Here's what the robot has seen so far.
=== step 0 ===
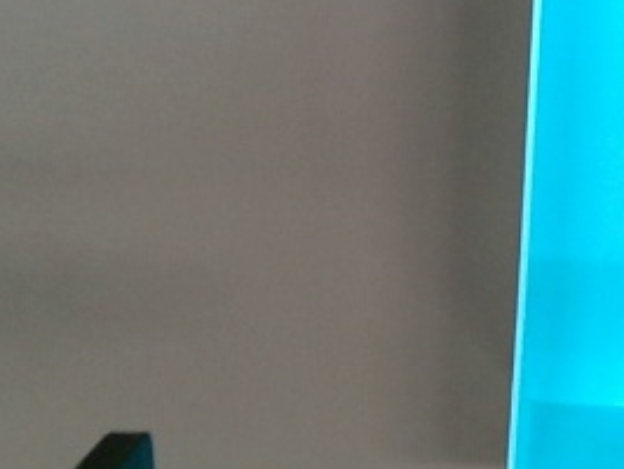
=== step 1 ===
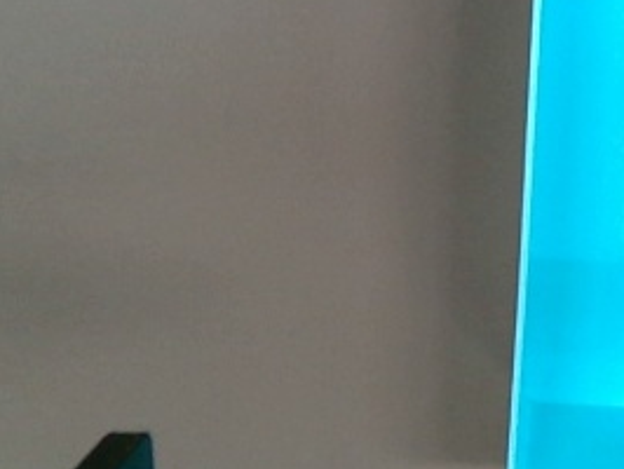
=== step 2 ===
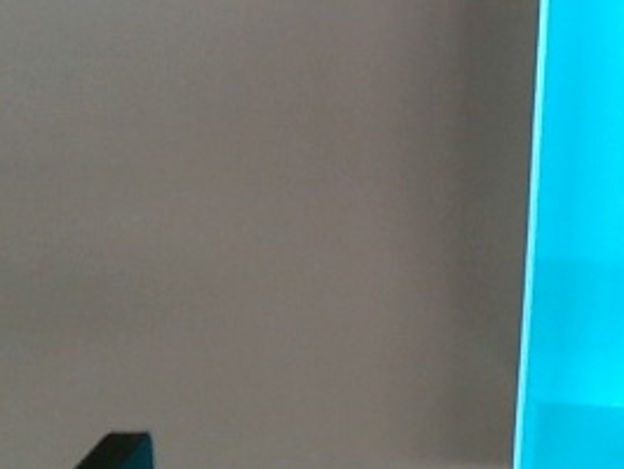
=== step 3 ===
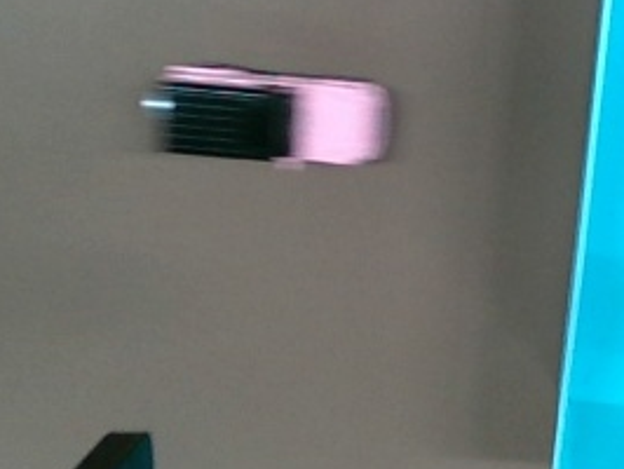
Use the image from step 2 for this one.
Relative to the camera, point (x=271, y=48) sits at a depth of 57 cm.
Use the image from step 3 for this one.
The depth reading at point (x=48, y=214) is 63 cm.
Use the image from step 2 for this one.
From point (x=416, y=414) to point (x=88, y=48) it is 32 cm.
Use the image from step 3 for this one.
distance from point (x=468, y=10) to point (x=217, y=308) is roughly 26 cm
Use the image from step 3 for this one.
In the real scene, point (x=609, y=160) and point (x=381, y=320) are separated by 18 cm, point to point.
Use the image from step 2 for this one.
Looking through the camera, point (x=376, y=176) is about 59 cm away.
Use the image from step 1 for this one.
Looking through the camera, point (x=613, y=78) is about 53 cm away.
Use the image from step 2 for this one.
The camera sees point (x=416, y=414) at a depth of 63 cm.
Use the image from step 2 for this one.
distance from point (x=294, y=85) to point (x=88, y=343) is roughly 23 cm
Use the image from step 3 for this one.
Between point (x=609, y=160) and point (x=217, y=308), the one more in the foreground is point (x=609, y=160).
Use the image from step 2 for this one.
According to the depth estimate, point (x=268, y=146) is 59 cm from the camera.
